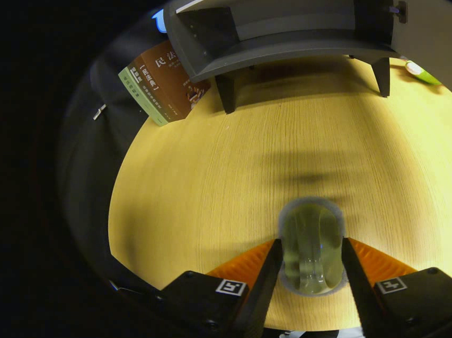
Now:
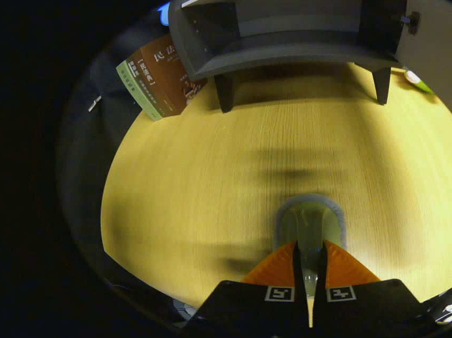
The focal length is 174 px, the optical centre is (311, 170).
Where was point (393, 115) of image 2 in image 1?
[398, 107]
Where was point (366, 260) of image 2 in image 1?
hidden
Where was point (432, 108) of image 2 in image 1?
[437, 98]
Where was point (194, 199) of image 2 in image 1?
[200, 200]
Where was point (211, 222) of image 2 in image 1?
[216, 223]
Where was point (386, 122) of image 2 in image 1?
[391, 114]
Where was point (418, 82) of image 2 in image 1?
[420, 73]
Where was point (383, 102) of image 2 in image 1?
[386, 94]
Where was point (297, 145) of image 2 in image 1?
[301, 141]
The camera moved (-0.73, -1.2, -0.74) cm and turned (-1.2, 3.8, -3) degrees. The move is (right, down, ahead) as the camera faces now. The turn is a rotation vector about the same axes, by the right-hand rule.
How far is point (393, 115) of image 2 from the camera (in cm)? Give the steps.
Same point in image 1: (398, 107)
Lens distortion: too large to triangulate
Depth by eye ≈ 29.3 cm
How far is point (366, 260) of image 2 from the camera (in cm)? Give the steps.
Same point in image 1: hidden, so can't triangulate
Depth by eye ≈ 18.4 cm
